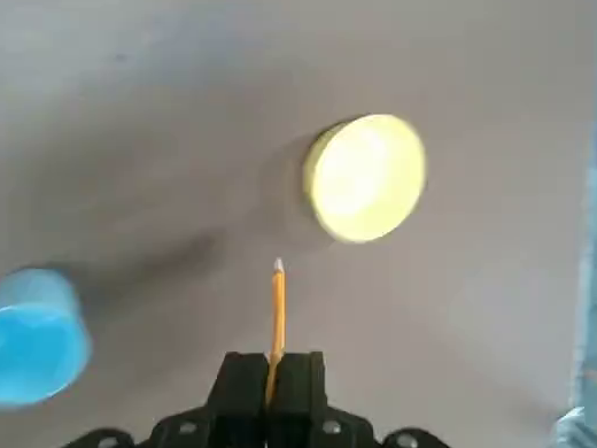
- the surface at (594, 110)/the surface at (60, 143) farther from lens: surface at (594, 110)
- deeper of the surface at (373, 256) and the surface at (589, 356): surface at (589, 356)
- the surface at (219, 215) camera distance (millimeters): 408
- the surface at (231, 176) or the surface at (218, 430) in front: surface at (218, 430)
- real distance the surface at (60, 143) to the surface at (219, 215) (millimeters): 140
